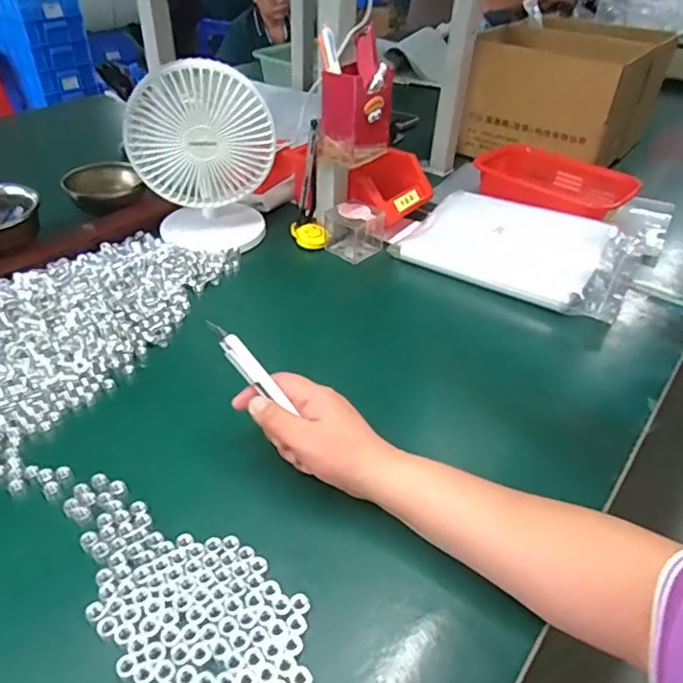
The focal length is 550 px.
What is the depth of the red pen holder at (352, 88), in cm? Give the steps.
Opposite edges: (367, 25), (357, 166)
Actual span ≈ 16.0 cm
Span in the image = √((367 − 357)² + (166 − 25)²) = 141 px
Depth = focal length × actual span / span in the image = 550 × 16.0 / 141 = 62.4 cm
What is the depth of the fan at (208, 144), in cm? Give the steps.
Opposite edges: (199, 57), (199, 251)
Actual span ≈ 23.2 cm
Span in the image = 251 − 57 = 194 px
Depth = focal length × actual span / span in the image = 550 × 23.2 / 194 = 65.8 cm
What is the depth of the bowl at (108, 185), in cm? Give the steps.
Opposite edges: (62, 187), (145, 187)
Actual span ≈ 11.8 cm
Span in the image = 145 − 62 = 83 px
Depth = focal length × actual span / span in the image = 550 × 11.8 / 83 = 78.2 cm
